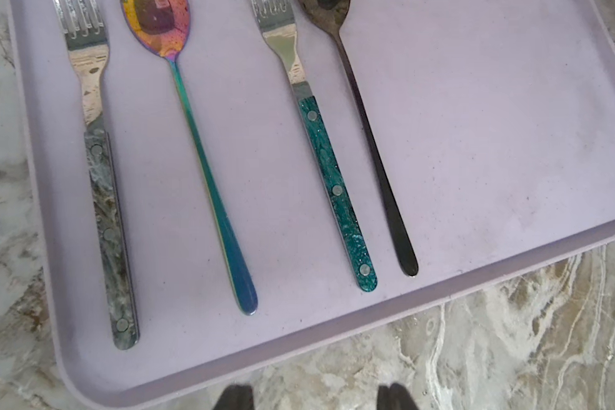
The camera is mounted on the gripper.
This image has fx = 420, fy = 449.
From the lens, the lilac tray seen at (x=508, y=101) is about 28.5 cm away.
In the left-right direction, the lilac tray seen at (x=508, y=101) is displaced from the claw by 12.6 cm to the right.
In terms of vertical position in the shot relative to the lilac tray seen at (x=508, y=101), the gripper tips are further down.
